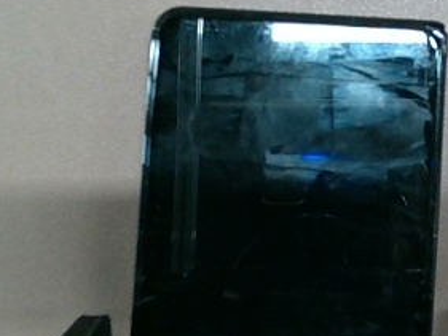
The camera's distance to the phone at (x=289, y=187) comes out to 0.14 m.
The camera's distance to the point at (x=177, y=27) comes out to 0.14 m.
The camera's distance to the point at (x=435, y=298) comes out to 0.15 m.
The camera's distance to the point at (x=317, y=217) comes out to 0.14 m.
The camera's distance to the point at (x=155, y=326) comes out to 0.15 m.
